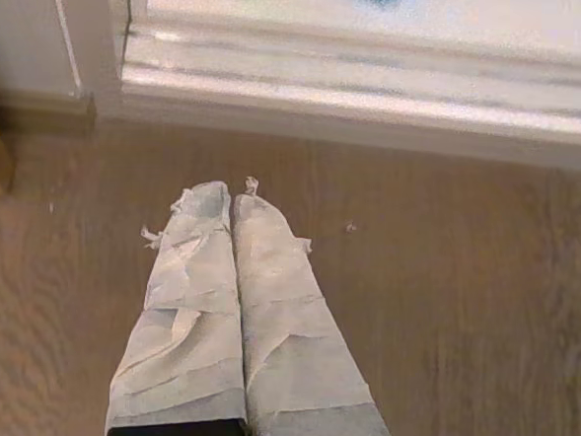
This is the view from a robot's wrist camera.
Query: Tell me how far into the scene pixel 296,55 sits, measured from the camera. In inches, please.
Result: 30.2 in.
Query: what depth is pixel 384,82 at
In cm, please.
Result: 77.7 cm.
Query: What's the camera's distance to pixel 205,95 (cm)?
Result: 74.4 cm.
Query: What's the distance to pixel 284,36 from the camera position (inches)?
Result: 30.1 in.
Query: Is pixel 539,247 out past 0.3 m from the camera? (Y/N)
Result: Y.
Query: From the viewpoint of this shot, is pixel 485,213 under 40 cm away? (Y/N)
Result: N.
